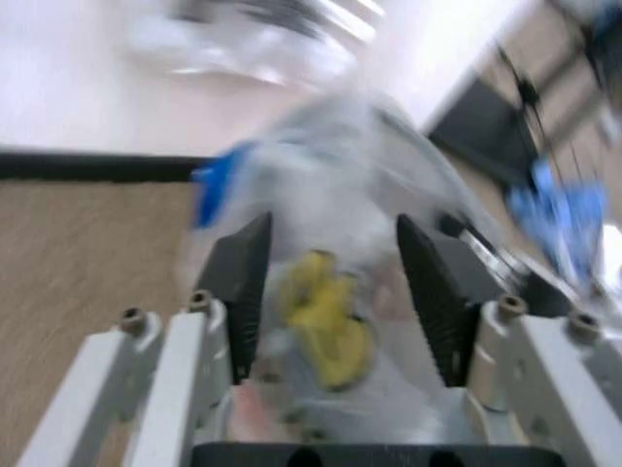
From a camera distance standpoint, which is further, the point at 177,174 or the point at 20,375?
the point at 177,174

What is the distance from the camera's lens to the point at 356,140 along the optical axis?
0.25 meters

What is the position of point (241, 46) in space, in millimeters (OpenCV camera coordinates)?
(-85, -178, 396)

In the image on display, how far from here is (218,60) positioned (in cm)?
38.8

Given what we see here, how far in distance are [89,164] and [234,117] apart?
22.8 cm

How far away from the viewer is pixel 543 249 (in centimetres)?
113.1

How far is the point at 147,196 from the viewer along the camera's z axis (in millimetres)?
535

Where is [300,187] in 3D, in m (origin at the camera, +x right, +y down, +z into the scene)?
(-0.006, -0.025, 0.221)

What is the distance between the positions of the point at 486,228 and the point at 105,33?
442 millimetres

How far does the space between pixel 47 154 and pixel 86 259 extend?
4.84 inches

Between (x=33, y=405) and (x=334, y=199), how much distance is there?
1.371 feet

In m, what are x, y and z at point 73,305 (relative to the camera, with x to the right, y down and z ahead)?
(-0.325, 0.073, 0.430)

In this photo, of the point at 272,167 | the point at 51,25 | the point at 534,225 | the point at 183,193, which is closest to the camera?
the point at 272,167

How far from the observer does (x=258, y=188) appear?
225 millimetres

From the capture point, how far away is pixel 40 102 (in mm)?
391

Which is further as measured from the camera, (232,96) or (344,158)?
(232,96)

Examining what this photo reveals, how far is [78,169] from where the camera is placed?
18.80 inches

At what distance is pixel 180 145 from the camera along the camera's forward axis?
1.712 feet

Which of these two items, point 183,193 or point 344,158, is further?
point 183,193

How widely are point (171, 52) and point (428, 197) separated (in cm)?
30.1

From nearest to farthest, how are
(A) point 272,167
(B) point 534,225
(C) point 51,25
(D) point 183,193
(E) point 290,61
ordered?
(A) point 272,167
(C) point 51,25
(E) point 290,61
(D) point 183,193
(B) point 534,225

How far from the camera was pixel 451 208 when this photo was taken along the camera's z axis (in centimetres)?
31.2

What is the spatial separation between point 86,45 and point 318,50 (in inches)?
11.21
